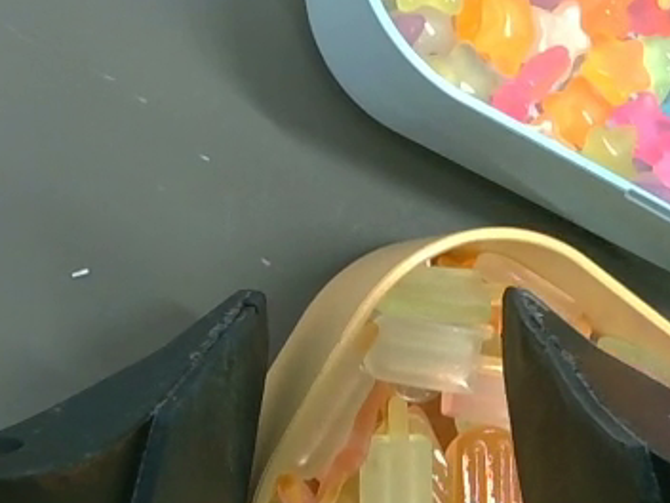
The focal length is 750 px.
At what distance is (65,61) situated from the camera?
0.530ft

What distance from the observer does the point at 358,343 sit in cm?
14.6

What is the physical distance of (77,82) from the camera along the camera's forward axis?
16.3cm

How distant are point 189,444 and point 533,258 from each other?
8.9 centimetres

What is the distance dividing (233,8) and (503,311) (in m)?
0.094

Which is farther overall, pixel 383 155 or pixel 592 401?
pixel 383 155

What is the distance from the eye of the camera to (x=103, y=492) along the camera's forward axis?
6.7 centimetres

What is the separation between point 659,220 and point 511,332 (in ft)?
0.187

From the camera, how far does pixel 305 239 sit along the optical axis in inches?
7.02

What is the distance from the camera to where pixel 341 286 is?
0.159 metres

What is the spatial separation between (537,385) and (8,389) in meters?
0.107

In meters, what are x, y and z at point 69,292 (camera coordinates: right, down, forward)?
(-0.056, 0.008, 0.161)

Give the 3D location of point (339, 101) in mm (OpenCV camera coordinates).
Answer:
(1, -37, 182)

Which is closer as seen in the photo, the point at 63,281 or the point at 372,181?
the point at 63,281

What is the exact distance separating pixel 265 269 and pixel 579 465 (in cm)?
10.1

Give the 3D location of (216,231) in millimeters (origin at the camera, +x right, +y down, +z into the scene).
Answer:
(-27, -5, 172)

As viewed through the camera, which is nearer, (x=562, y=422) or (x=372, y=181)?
(x=562, y=422)

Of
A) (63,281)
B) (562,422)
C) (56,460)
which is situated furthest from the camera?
(63,281)

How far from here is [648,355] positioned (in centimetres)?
16.5

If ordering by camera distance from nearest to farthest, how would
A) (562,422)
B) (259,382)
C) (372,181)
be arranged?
(562,422) < (259,382) < (372,181)

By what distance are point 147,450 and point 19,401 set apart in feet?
0.298

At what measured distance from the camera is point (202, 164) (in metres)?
0.171

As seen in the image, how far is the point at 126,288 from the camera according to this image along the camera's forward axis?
16.5cm
